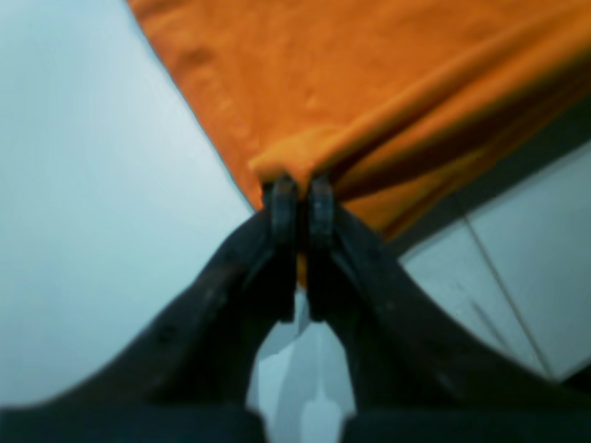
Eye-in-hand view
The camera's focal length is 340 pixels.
Prompt: I want to know how far the point at (181, 337) is from the point at (141, 244). In inches, please. Digits only.
Response: 5.1

Prompt: Which has the larger depth value, the point at (588, 140) or the point at (181, 337)?
Response: point at (588, 140)

Prompt: Tell me the distance from the viewpoint to the point at (36, 391). In inches, please. Digits only.
Response: 6.5

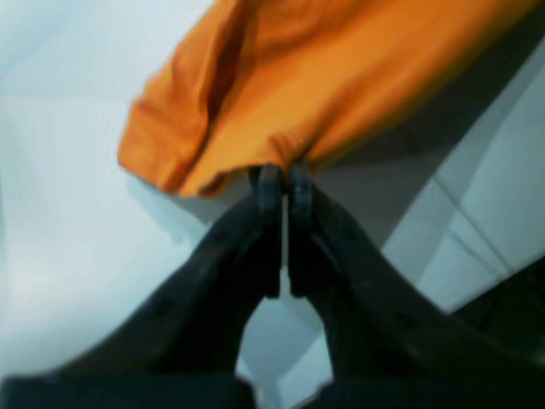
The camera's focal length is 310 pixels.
Prompt: I want to know how far the point at (490, 172) is from the point at (33, 307). In inches, please. Digits only.
Response: 19.2

Prompt: Which has the larger depth value, the point at (419, 129) or the point at (84, 44)?
Response: point at (84, 44)

Prompt: Tell me the distance from the viewpoint to the point at (112, 125). In inches, please. Digits only.
Response: 13.6

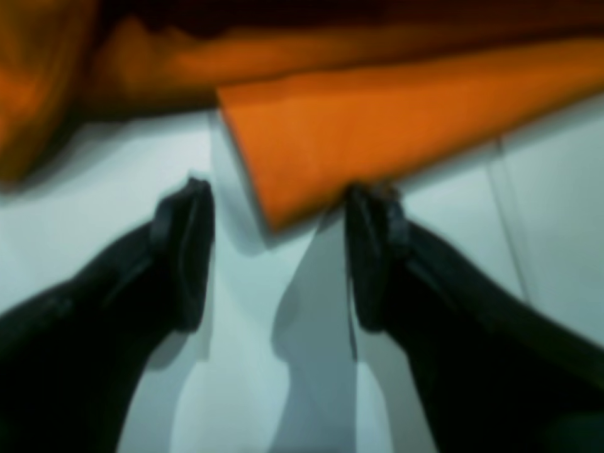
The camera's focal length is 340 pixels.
Prompt: I want to know how far the point at (194, 405) is from the point at (77, 102). In inches, please. Digits only.
Response: 4.8

Prompt: Tell me the distance from the viewpoint to the point at (206, 22). In inches, please. Digits only.
Response: 5.2

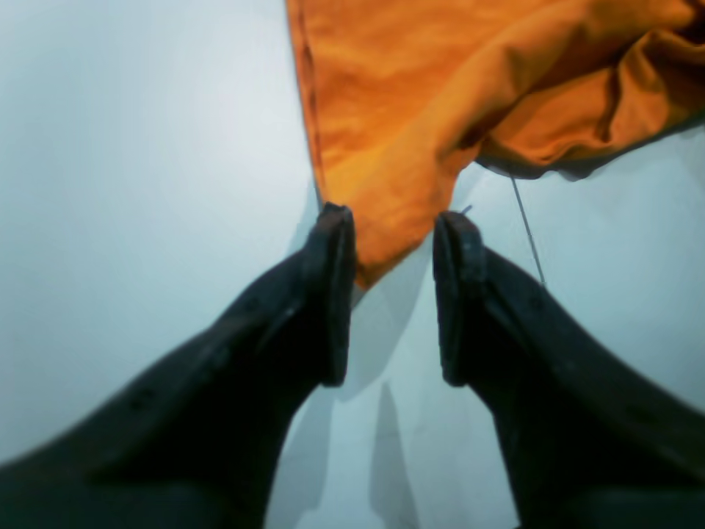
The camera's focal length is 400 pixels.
Prompt: I want to know how far the point at (44, 310) is from the point at (355, 404). In inches, please. Digits only.
Response: 5.3

Prompt: Tell me the distance from the viewpoint to the point at (404, 499). In inches, please. Digits only.
Response: 7.1

